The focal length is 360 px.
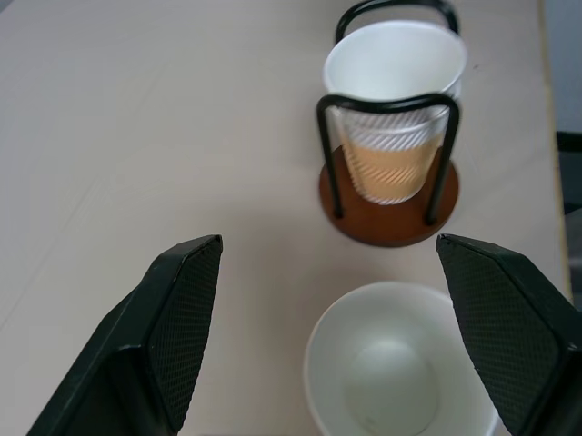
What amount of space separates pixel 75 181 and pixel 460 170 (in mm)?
357

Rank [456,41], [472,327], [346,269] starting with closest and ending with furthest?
[472,327], [456,41], [346,269]

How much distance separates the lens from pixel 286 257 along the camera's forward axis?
0.271 meters

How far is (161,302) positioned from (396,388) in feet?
0.614

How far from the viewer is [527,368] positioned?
0.215 ft

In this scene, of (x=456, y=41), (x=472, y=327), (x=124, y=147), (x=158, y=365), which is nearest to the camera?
(x=158, y=365)

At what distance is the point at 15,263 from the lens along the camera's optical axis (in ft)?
1.052

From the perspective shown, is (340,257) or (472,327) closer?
(472,327)

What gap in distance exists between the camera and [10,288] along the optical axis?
0.309 metres

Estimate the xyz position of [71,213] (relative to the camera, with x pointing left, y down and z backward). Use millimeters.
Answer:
(209, -5, -336)

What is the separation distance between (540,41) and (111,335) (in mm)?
417

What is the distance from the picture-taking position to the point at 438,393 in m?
0.207

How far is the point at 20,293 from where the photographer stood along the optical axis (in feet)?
0.997

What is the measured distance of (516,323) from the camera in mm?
68

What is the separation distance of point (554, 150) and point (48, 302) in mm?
423

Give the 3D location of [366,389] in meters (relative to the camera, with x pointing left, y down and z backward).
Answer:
(-0.044, 0.100, -0.210)

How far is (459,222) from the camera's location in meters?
0.258

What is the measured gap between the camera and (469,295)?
3.41 inches

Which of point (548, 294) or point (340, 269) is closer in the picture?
point (548, 294)

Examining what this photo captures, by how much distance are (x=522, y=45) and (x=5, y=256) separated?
520mm

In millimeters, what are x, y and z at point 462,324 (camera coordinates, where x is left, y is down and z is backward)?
(-44, 27, -91)

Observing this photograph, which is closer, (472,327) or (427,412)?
(472,327)

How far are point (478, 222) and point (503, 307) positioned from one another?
205 mm
